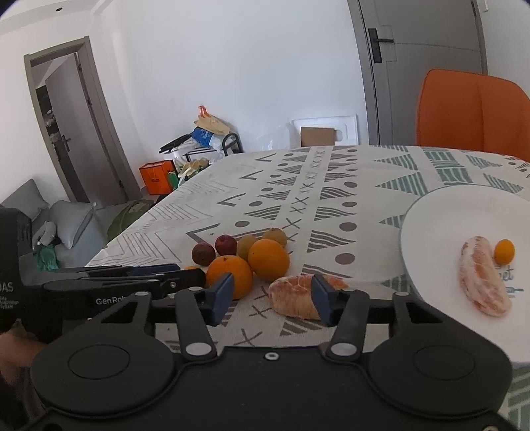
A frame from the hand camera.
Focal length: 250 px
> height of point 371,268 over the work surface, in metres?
around 0.00 metres
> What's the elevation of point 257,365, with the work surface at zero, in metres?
around 0.11 metres
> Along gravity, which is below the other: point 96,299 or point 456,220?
point 456,220
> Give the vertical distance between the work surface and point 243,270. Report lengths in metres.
around 0.02 metres
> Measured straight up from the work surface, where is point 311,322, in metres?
around 0.00 metres
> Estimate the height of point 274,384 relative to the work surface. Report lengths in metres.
around 0.11 metres
